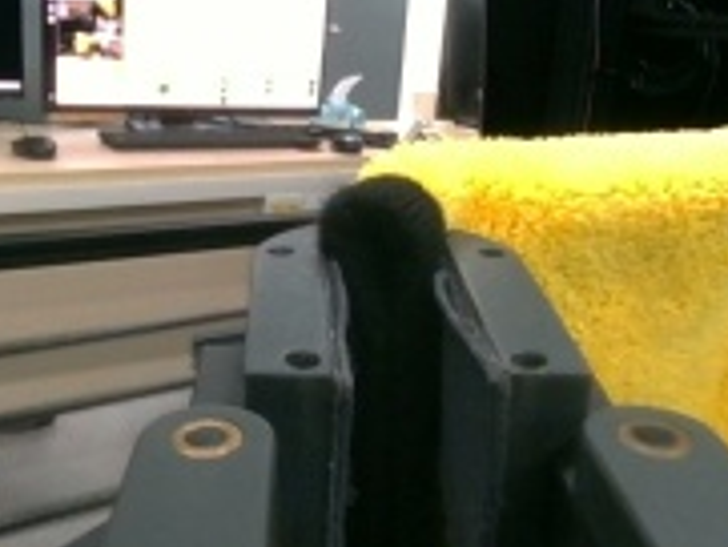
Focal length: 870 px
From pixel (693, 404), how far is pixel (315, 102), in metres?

Pixel (693, 404) and pixel (315, 102) are 1.78 metres apart.

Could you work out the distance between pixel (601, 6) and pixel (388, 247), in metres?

Pixel (601, 6) and pixel (388, 247) are 1.50 metres apart.

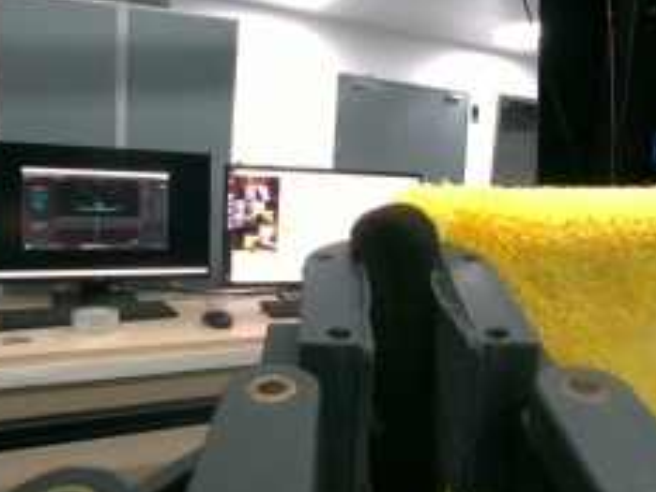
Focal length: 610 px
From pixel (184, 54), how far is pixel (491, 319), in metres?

Pixel (184, 54) and pixel (491, 319) are 1.87 metres apart.

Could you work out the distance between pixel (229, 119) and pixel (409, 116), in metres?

Pixel (229, 119) and pixel (409, 116) are 3.33 metres apart.

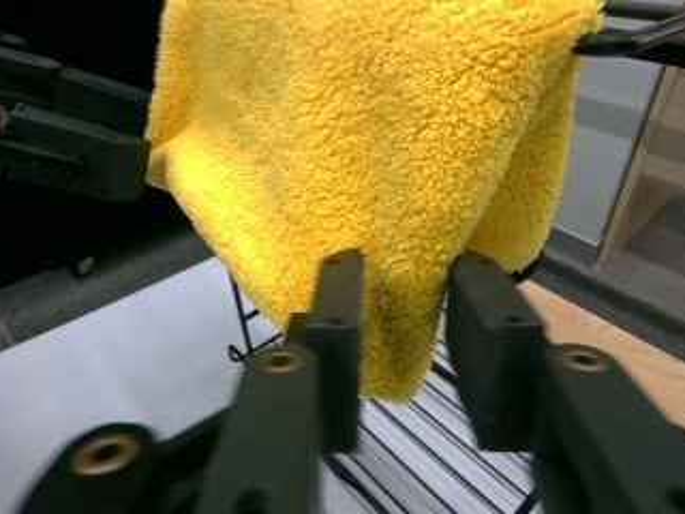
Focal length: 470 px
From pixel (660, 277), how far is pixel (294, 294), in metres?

Pixel (660, 277) and pixel (294, 294) are 1.51 metres apart.

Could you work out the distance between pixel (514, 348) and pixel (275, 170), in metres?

Pixel (514, 348) and pixel (275, 170) are 0.09 metres apart.

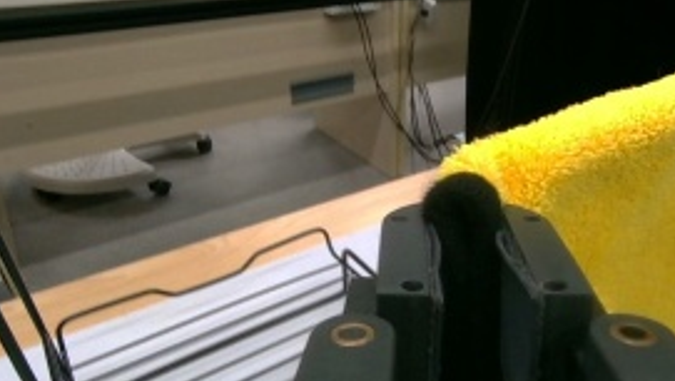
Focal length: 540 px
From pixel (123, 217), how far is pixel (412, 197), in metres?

Pixel (123, 217) and pixel (412, 197) are 1.31 metres apart.

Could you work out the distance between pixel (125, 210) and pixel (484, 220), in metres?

Pixel (125, 210) and pixel (484, 220) are 1.78 metres apart.

